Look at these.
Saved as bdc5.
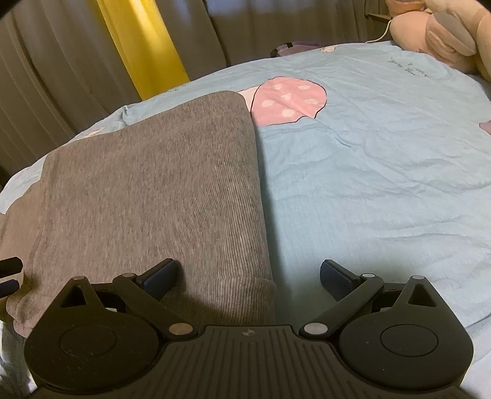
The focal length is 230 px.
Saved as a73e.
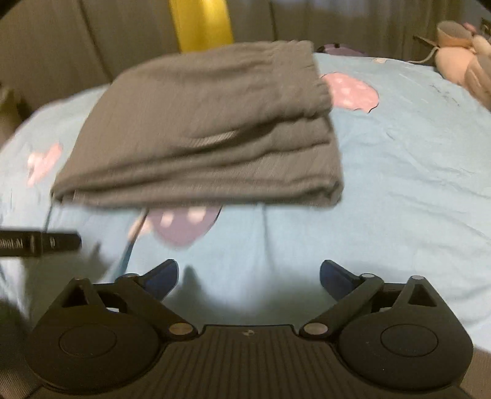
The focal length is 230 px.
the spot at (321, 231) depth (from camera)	18.5 cm
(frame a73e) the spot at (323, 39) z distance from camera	93.1 cm
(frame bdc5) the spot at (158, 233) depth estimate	16.0 cm
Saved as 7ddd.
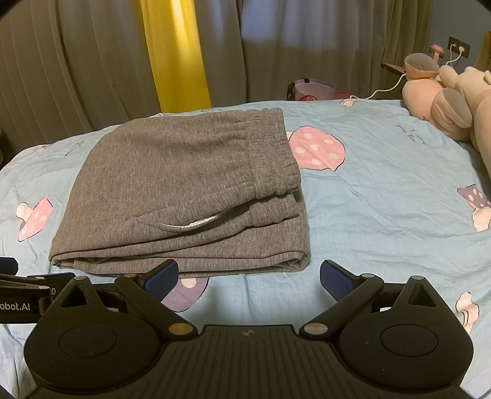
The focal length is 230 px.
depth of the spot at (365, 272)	22.6 cm
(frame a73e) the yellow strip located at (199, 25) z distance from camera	83.1 cm
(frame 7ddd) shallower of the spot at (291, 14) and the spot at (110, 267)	The spot at (110, 267)
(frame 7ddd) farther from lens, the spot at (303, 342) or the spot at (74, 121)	The spot at (74, 121)
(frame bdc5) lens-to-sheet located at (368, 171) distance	18.3 cm
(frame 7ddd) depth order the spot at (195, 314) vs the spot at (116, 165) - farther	The spot at (116, 165)
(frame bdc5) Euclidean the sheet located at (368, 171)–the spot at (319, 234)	7.8 cm
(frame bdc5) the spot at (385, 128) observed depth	20.7 cm
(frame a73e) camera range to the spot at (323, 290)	15.7 cm
